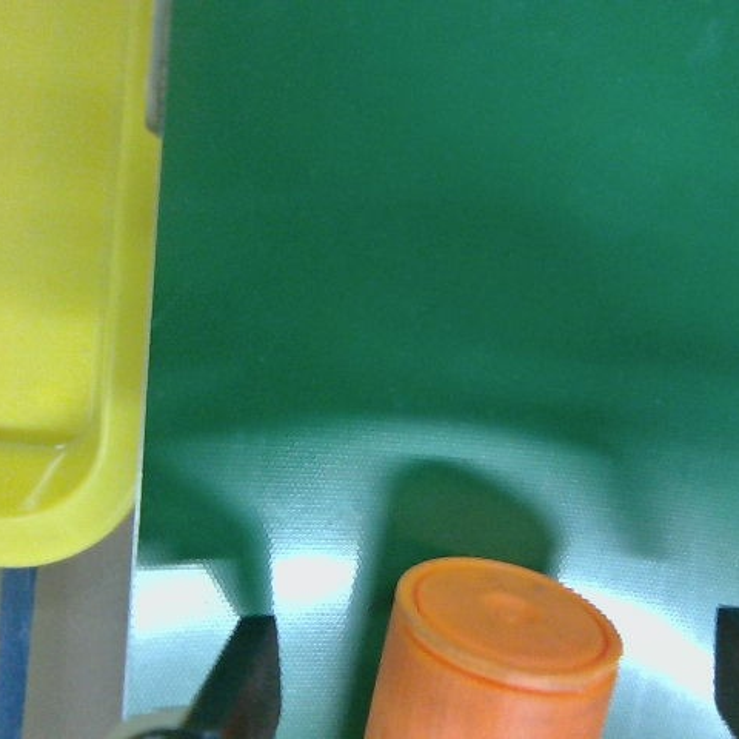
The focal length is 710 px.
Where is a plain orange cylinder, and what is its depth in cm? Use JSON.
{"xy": [494, 653], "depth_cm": 13.1}
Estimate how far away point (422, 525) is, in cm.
15.5
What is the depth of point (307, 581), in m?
0.154
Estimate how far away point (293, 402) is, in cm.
14.8
